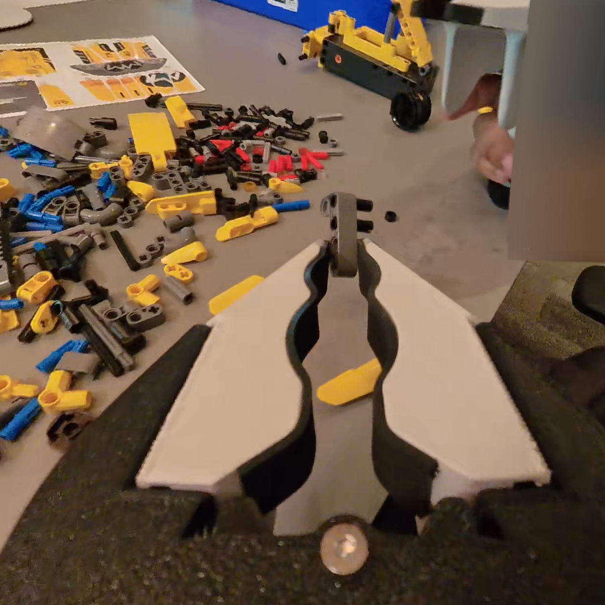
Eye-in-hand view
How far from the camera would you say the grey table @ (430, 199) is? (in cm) I'd say 28.4 cm.
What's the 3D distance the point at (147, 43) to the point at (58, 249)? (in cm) I'd say 29.9 cm.
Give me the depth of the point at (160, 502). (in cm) That's 6.5 cm.
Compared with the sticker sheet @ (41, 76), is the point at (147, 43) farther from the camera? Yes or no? yes
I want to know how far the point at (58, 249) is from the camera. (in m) Maybe 0.224 m.
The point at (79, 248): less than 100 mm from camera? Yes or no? no
